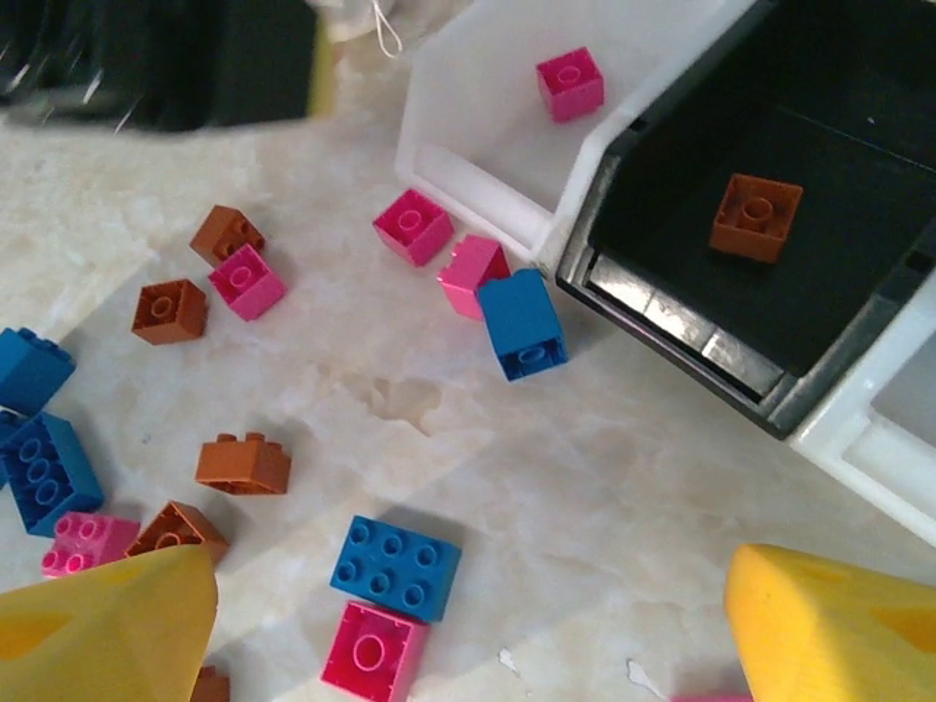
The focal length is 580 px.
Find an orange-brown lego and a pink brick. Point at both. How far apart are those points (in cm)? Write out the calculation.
Orange-brown lego: at (755, 215), depth ≈ 27.4 cm
Pink brick: at (478, 262), depth ≈ 28.5 cm
Difference across the image ≈ 13.4 cm
Depth difference = 28.5 - 27.4 = 1.1 cm
Straight-line distance = sqrt(difference across the image^2 + depth difference^2) = sqrt(13.4^2 + 1.1^2) = 13.4 cm
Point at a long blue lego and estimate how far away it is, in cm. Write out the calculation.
Location: (398, 569)
Edges: (342, 550), (450, 587)
Span in the image = sqrt((450 - 342)^2 + (587 - 550)^2) = 114 px
Physical span ≈ 5.0 cm
Distance from the camera = focal length * physical span / span in the image = 580 * 5.0 / 114 = 25.4 cm
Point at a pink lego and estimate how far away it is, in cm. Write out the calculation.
Location: (571, 76)
Edges: (560, 55), (582, 114)
Span in the image = sqrt((582 - 560)^2 + (114 - 55)^2) = 63 px
Physical span ≈ 3.8 cm
Distance from the camera = focal length * physical span / span in the image = 580 * 3.8 / 63 = 35.0 cm
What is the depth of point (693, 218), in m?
0.30
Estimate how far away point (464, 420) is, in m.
0.28
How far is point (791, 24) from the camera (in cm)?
26.4
